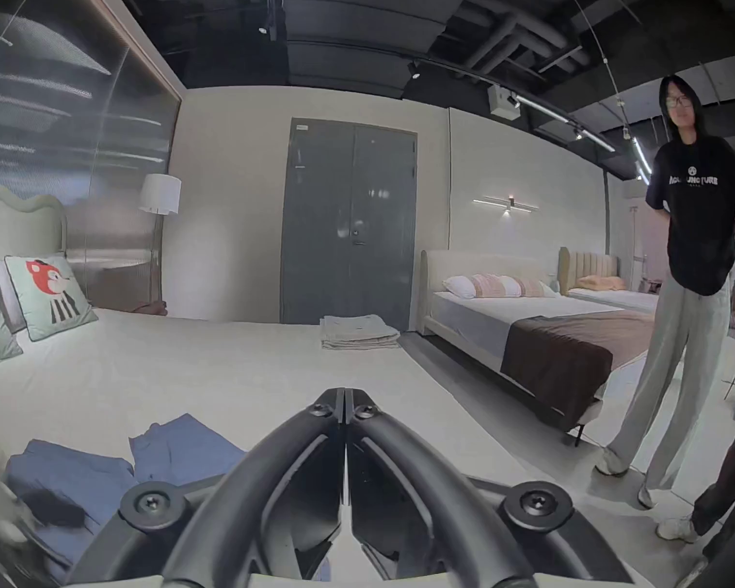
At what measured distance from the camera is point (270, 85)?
94.98 inches

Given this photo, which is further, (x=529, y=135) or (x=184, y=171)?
(x=529, y=135)

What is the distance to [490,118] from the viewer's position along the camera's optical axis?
3046 millimetres

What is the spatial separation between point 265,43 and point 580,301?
15.668ft

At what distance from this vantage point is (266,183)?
8.551 feet

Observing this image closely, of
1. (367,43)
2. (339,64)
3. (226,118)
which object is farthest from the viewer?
(226,118)

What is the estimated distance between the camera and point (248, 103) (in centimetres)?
239.8

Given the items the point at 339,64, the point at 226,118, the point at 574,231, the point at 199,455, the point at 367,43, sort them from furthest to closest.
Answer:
the point at 574,231, the point at 226,118, the point at 339,64, the point at 367,43, the point at 199,455

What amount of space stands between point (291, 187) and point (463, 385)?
8.067 feet

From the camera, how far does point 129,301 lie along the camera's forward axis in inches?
72.46

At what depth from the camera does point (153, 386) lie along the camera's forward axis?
0.55 m

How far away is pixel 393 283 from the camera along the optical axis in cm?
307.6

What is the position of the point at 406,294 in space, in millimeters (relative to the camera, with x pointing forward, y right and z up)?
(3126, 440, -2)

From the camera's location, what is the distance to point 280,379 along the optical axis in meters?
0.73

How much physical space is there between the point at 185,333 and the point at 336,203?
2.19 metres

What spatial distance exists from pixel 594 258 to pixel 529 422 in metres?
3.88

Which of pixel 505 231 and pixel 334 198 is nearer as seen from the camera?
pixel 334 198

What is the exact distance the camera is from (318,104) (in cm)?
257.2

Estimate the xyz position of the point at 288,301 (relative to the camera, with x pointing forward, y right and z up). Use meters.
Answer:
(2.847, -0.835, -0.089)

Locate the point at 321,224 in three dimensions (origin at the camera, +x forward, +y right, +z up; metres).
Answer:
(2.802, -0.485, 0.733)

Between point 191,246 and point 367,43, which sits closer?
point 367,43

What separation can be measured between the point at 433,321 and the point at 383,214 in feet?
4.14

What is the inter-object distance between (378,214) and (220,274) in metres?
1.83
